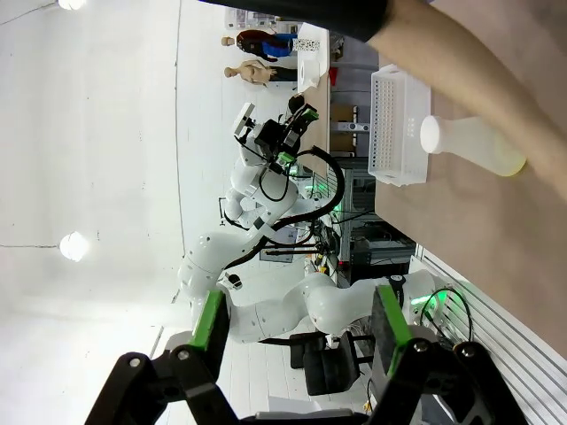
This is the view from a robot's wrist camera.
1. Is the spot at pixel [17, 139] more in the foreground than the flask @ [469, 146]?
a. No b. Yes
a
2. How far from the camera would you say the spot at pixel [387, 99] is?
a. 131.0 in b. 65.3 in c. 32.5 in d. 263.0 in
c
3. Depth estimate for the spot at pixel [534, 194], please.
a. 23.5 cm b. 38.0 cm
b
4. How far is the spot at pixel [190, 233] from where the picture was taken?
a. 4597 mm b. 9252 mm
a
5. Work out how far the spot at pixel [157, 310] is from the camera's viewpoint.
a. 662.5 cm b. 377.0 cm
b
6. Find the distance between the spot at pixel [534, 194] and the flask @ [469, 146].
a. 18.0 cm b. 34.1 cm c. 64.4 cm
a
